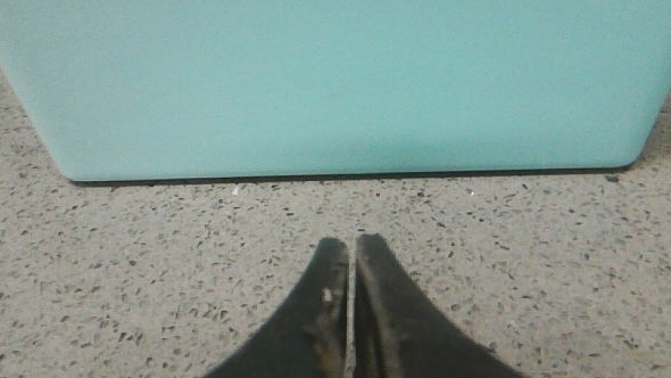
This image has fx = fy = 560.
| the box at <347, 43> fingertip range (inches) | 4 |
